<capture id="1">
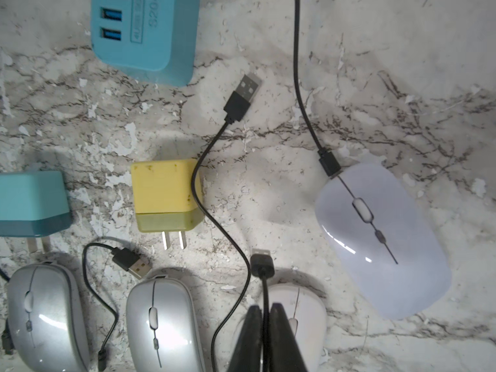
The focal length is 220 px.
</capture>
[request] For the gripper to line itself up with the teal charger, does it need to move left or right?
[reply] left
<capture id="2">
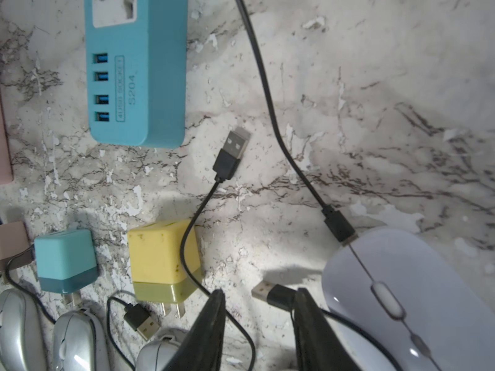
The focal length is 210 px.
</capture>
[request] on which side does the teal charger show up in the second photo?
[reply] left
